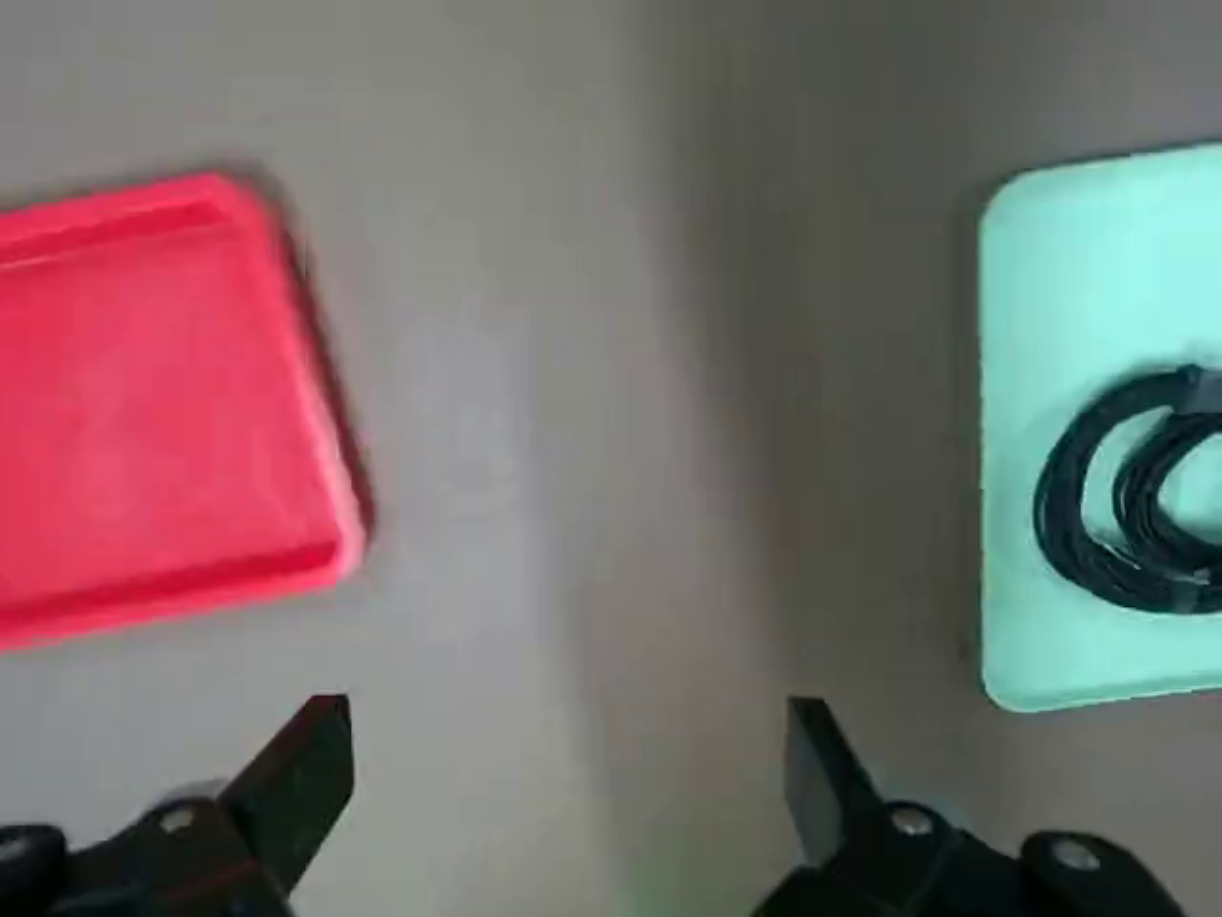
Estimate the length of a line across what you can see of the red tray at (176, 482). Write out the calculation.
Real size: about 26.2 cm
Edges: (106, 193), (186, 611)
Apparent size = sqrt((186 - 106)^2 + (611 - 193)^2) = 426 px
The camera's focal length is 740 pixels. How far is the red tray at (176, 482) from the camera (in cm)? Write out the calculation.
Distance = focal length * real size / apparent size = 740 * 26.2 / 426 = 45.5 cm
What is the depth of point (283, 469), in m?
0.48
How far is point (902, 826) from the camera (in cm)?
9.4
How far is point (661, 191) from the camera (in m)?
0.44
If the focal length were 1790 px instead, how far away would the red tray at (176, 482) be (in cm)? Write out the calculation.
Distance = focal length * real size / apparent size = 1790 * 26.2 / 426 = 110.1 cm
